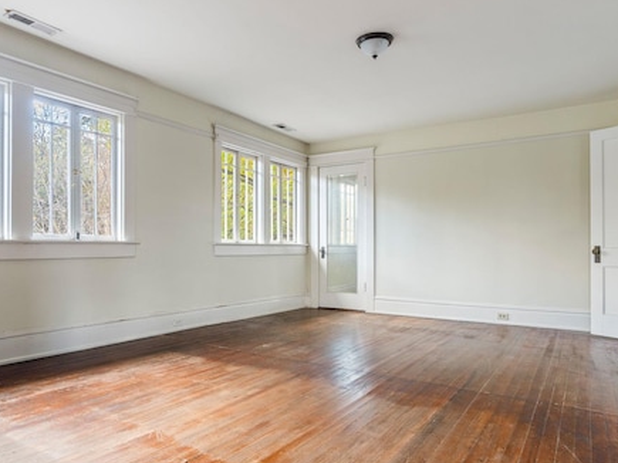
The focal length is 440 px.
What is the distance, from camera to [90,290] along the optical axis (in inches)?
165

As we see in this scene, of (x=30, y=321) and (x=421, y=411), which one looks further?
(x=30, y=321)

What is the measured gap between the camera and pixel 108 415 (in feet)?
8.30

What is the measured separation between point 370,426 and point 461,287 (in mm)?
4196

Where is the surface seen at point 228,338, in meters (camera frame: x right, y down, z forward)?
(-0.90, 1.18, 4.77)

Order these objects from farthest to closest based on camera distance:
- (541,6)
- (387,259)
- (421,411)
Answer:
(387,259), (541,6), (421,411)

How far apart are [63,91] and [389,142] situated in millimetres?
4536

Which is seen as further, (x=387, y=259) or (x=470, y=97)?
(x=387, y=259)

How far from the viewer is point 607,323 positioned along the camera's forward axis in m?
5.04

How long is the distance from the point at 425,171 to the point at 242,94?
2910mm

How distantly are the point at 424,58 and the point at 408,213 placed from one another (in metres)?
2.79

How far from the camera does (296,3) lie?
10.8 ft

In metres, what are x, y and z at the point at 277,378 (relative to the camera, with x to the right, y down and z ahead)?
(-0.25, 1.13, 3.33)

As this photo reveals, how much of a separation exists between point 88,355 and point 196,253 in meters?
1.86

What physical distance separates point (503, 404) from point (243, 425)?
1.70 metres

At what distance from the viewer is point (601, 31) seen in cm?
381

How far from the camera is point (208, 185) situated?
5597 millimetres

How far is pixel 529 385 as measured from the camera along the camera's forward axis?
3.31m

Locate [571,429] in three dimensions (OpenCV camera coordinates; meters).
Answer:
(1.46, 1.11, 2.50)

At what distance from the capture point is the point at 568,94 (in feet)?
17.3

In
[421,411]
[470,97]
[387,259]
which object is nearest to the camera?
[421,411]

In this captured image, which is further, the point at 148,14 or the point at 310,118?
the point at 310,118

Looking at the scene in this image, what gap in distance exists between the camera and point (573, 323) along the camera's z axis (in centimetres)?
553
